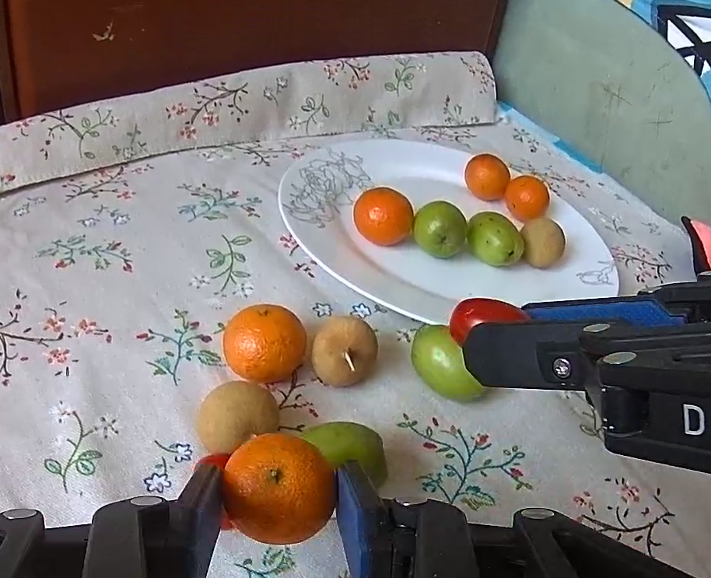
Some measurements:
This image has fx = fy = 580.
The mandarin at pixel 278,486 lies at roughly thirteen centimetres from the camera.
The distance from the camera to point 411,352 comes out to twenty-four centimetres.
The distance from the camera to the floral cloth at pixel 11,296 is twenty-four centimetres.
The depth of point 381,513 is eleven centimetres.
The straight-line distance between the mandarin at pixel 278,486 and the floral cloth at pixel 11,296 is nineteen centimetres.
The distance of point 572,499 from point 236,301 is about eighteen centimetres.
The camera's distance to point 432,218 is greater than its distance to point 69,507 by thirteen centimetres.
The actual distance between point 432,218 and point 534,290 is close to seven centimetres.
